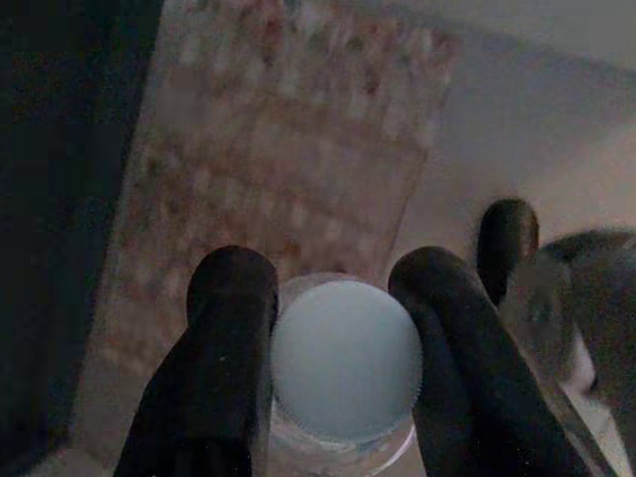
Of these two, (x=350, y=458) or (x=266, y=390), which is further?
(x=350, y=458)

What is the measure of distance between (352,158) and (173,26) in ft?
1.043

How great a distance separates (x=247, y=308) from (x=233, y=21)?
0.641 metres

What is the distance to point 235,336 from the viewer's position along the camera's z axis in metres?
0.070

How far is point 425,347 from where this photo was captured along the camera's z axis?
80 mm

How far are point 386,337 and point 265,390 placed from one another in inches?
0.93

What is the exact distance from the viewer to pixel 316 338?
0.263 feet

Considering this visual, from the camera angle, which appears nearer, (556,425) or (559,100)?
(556,425)

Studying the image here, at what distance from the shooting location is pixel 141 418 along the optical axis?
0.198 ft

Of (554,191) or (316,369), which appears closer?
(316,369)

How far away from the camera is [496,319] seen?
2.92 inches

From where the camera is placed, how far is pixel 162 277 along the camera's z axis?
0.717m

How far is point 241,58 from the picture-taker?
2.086 feet

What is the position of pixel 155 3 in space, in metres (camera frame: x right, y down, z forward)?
(-0.229, -0.330, 0.634)

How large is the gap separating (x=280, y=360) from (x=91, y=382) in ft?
2.753

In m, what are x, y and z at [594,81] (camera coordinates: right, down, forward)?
(0.339, -0.192, 0.563)

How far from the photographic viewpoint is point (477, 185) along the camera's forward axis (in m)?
0.609
